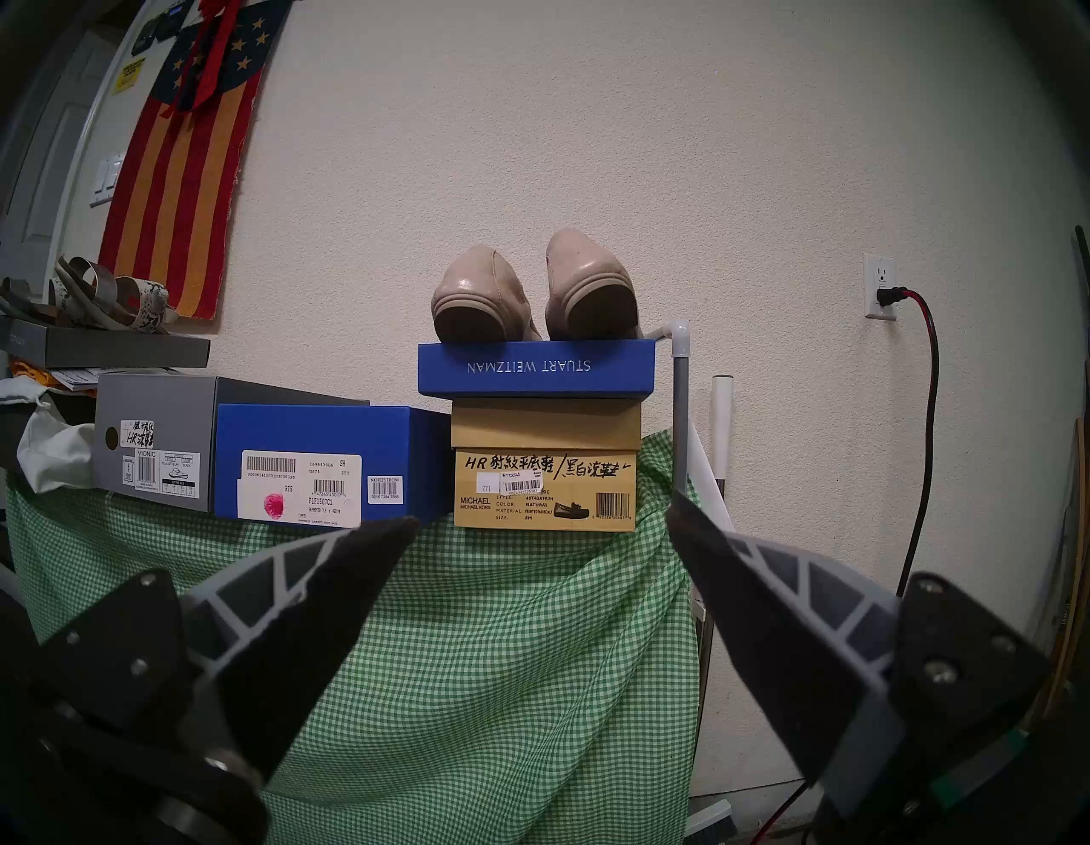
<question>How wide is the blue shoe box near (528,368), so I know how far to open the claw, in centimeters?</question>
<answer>I'd put it at 3.8 cm.</answer>
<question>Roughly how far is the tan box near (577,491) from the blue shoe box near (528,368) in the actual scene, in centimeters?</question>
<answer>That's roughly 10.2 cm.</answer>
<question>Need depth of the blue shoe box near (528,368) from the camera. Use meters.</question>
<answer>The blue shoe box near (528,368) sits about 0.283 m away.</answer>
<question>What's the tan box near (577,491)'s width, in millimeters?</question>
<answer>62 mm wide.</answer>
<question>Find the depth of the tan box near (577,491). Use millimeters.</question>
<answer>314 mm.</answer>
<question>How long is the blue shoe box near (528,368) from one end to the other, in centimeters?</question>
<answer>I make the blue shoe box near (528,368) about 16.6 cm.</answer>
